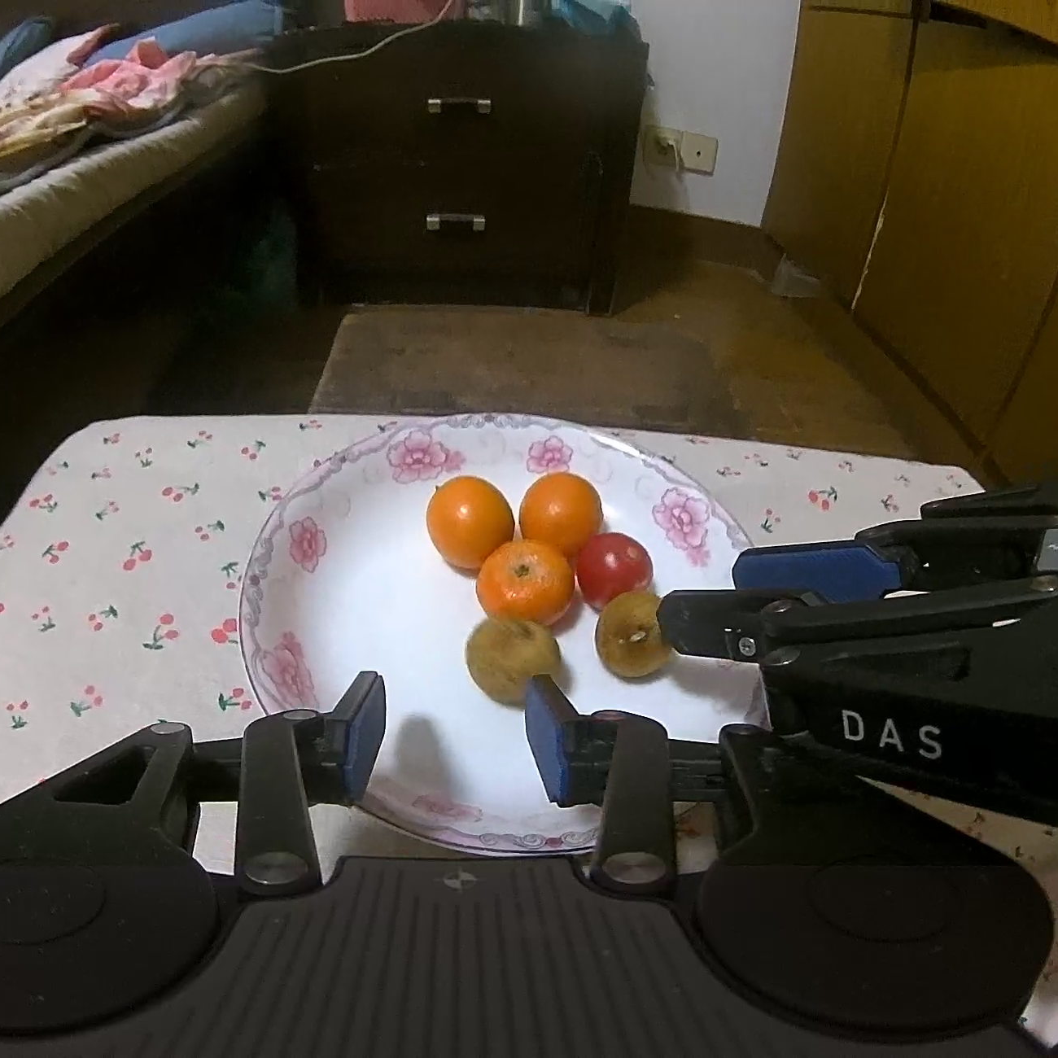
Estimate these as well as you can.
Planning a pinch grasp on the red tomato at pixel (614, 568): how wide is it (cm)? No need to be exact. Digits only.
3

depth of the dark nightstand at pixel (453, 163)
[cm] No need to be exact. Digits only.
79

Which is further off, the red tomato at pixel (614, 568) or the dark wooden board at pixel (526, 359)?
dark wooden board

